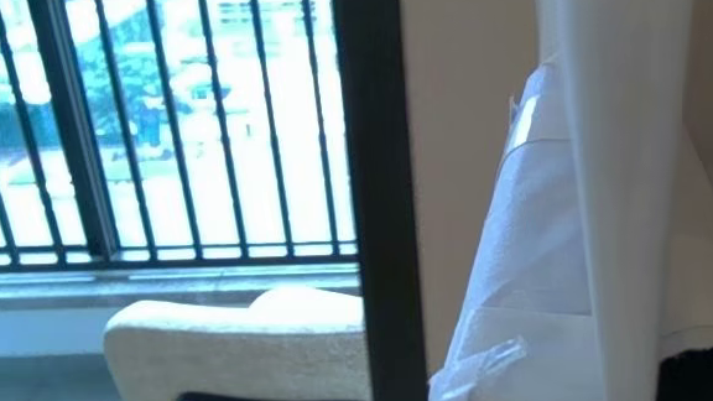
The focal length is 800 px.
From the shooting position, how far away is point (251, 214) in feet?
7.382

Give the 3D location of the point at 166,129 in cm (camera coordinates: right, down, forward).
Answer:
(-46.9, -18.6, 217.2)

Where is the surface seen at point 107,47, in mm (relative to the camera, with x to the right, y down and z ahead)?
(-593, -378, 2090)

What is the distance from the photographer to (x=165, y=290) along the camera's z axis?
2.261 metres

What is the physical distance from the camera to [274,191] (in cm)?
220.5

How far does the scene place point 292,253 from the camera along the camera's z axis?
7.433ft

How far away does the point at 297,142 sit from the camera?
212.9 centimetres

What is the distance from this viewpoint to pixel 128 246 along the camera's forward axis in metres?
2.349

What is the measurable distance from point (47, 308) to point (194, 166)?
554 millimetres

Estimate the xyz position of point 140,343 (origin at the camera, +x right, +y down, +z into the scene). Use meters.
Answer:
(-0.305, 0.206, 1.283)

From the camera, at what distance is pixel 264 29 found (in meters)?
1.999

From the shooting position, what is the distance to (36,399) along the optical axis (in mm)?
2363

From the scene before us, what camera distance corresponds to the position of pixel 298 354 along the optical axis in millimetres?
1198

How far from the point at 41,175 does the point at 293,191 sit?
64.7 cm
